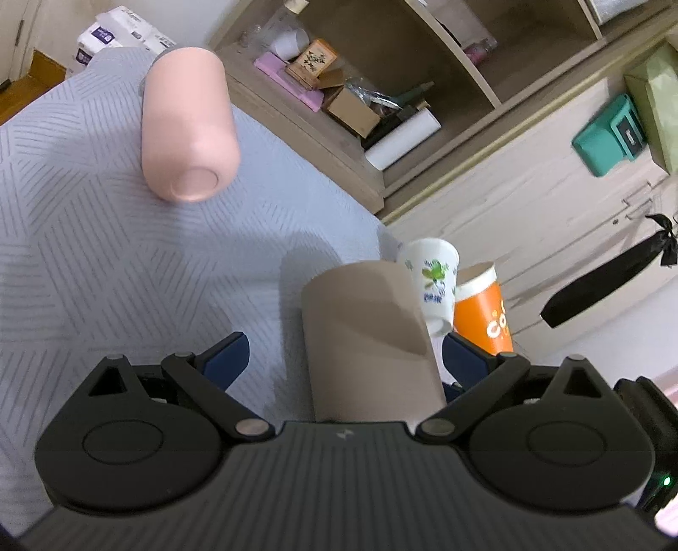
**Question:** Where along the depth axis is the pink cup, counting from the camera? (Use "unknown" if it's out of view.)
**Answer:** roughly 6 in

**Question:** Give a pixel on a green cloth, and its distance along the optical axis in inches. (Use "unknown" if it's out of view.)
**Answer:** unknown

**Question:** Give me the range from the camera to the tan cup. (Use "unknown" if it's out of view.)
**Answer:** roughly 6 in

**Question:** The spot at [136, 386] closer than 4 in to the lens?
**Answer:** yes

